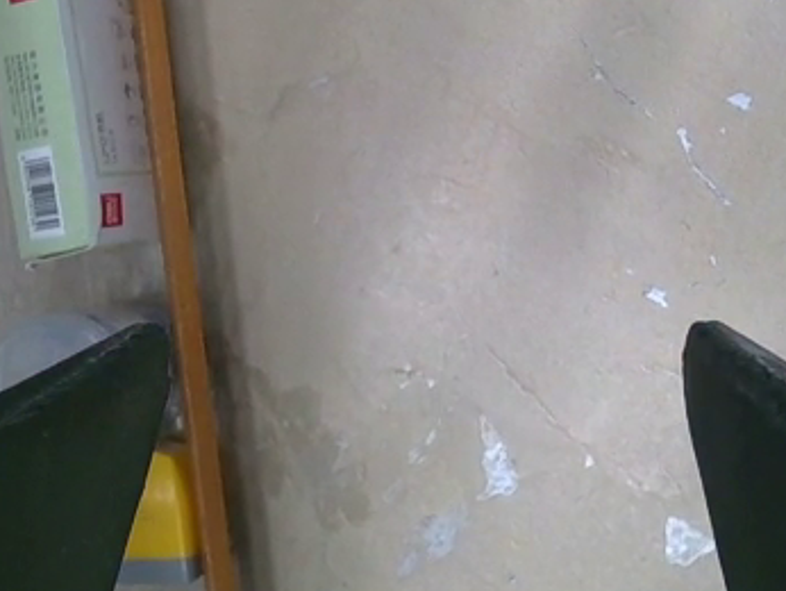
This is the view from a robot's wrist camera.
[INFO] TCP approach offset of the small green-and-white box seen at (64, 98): 0.16m
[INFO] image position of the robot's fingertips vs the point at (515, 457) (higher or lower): higher
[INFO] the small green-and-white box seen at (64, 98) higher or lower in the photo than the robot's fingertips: higher
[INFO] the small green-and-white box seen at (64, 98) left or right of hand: left
